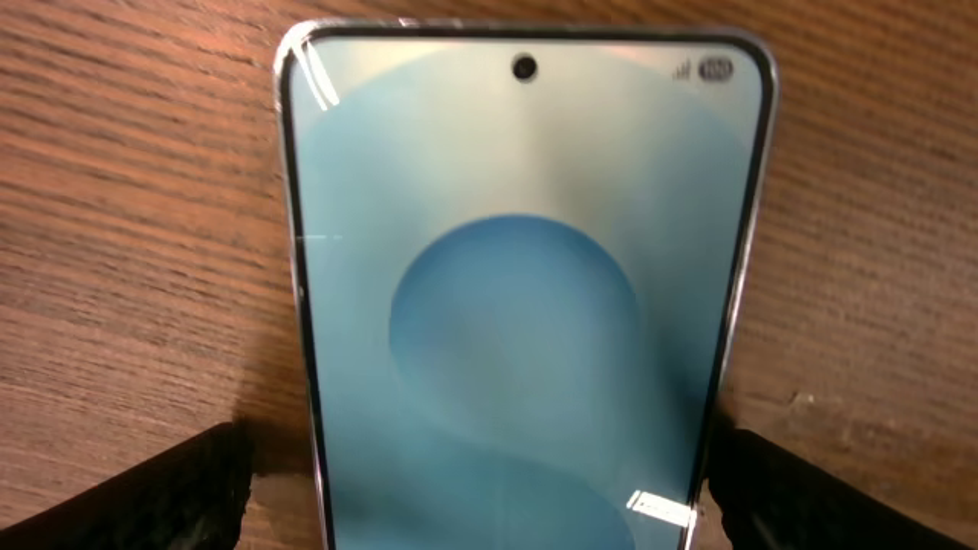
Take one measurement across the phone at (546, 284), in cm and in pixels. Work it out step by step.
True span ≈ 7.7 cm
Opposite edges: (295, 284), (740, 284)
Span in the image = 740 − 295 = 445 px
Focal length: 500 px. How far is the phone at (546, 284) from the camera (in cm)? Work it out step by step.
Distance from the camera = focal length × true span / span in the image = 500 × 7.7 / 445 = 8.7 cm
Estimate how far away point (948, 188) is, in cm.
8.2
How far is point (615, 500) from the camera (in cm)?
9.8
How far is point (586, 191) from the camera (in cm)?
8.0
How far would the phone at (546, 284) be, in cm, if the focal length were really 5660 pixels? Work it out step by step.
Distance from the camera = focal length × true span / span in the image = 5660 × 7.7 / 445 = 97.9 cm
